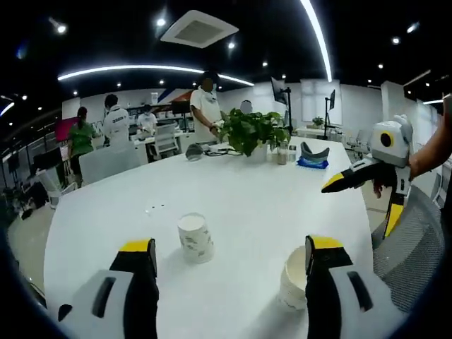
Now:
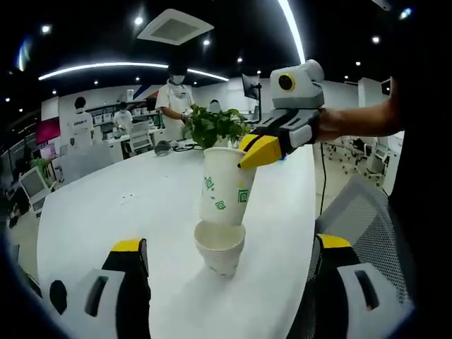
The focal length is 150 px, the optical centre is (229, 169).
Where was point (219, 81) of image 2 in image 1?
[244, 86]
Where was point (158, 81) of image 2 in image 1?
[182, 85]
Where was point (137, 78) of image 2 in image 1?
[161, 82]
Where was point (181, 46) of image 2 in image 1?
[205, 50]
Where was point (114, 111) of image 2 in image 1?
[137, 114]
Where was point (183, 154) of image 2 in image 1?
[217, 159]
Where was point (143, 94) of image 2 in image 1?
[168, 97]
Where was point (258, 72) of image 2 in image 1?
[283, 76]
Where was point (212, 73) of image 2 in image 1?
[237, 78]
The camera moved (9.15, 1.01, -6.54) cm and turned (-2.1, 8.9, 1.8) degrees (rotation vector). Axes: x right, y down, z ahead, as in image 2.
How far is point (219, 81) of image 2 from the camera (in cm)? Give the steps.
Same point in image 1: (244, 86)
Lens distortion: too large to triangulate
Depth ≈ 578.0 cm
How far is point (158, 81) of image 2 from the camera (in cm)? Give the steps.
Same point in image 1: (182, 85)
Lens distortion: too large to triangulate
Depth ≈ 480.8 cm
